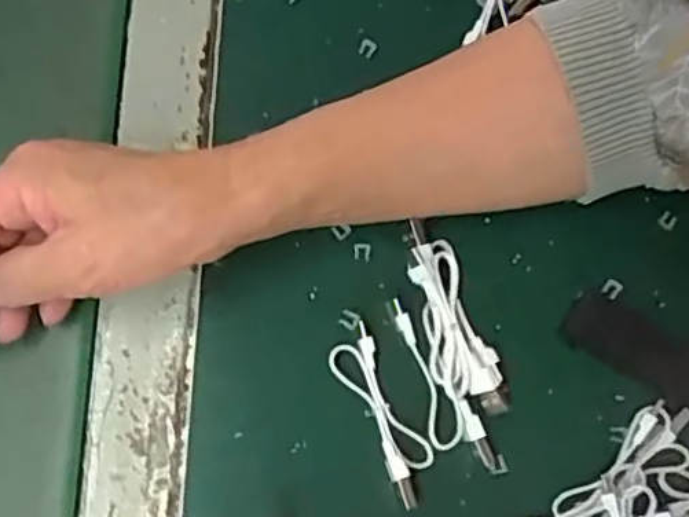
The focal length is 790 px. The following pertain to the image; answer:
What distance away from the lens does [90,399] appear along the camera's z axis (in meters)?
0.343

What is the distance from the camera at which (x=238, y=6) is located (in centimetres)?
38.0

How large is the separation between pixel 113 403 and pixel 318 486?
96 millimetres

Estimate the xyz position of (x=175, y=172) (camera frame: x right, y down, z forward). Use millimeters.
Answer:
(-62, -32, 290)

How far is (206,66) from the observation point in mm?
377

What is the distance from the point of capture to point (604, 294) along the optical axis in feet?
1.214

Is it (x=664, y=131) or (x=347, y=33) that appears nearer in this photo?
(x=664, y=131)

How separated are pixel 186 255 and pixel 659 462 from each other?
0.739ft

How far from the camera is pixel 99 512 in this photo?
0.335m

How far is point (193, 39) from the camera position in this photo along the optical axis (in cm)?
37.8

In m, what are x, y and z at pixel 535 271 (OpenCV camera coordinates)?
(0.089, 0.006, 0.370)

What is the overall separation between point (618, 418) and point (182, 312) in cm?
20.1

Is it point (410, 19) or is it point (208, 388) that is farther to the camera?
point (410, 19)

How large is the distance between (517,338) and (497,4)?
16.0cm

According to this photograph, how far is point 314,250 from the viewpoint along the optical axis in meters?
0.360

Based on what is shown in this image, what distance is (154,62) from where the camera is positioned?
0.371 m

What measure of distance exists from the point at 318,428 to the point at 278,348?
0.128 feet

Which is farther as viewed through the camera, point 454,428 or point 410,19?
point 410,19

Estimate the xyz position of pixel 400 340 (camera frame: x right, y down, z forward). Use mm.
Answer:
(25, 36, 352)

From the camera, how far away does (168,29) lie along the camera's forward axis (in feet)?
1.235

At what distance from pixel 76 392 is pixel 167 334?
1.81 inches
